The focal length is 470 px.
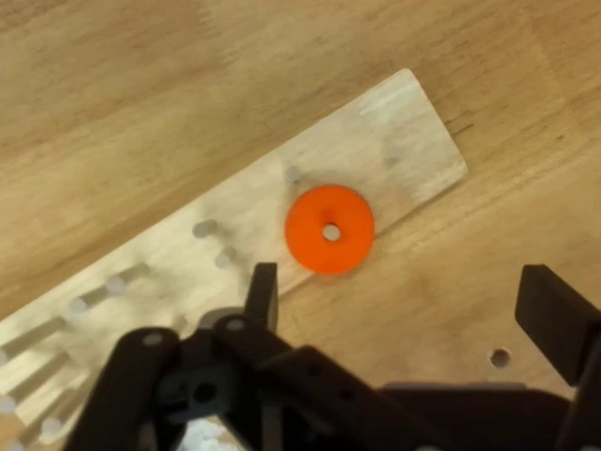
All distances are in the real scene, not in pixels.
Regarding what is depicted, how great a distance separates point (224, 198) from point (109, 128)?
0.188ft

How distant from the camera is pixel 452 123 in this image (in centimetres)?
21.3

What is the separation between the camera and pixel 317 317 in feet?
0.703

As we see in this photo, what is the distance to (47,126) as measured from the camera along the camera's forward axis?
0.197 metres

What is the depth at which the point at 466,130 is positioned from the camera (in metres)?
0.214

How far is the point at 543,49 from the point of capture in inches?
8.43

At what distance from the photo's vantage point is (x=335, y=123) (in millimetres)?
197

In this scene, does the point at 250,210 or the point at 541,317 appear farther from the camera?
the point at 250,210

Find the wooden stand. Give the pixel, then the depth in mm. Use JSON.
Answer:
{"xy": [257, 212], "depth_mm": 197}

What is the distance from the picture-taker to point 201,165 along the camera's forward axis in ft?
0.669

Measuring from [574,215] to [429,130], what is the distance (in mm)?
87

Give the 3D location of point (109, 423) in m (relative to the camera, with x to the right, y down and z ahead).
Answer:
(-0.034, 0.035, 0.084)

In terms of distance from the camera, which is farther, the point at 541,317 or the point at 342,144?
the point at 342,144

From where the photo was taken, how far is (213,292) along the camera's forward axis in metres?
0.198

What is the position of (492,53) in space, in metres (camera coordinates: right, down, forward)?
(0.088, -0.079, 0.212)

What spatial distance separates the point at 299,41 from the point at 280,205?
72 mm

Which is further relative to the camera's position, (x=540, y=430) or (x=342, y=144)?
(x=342, y=144)

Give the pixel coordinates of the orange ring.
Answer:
(306, 243)

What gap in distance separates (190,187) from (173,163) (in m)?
0.012
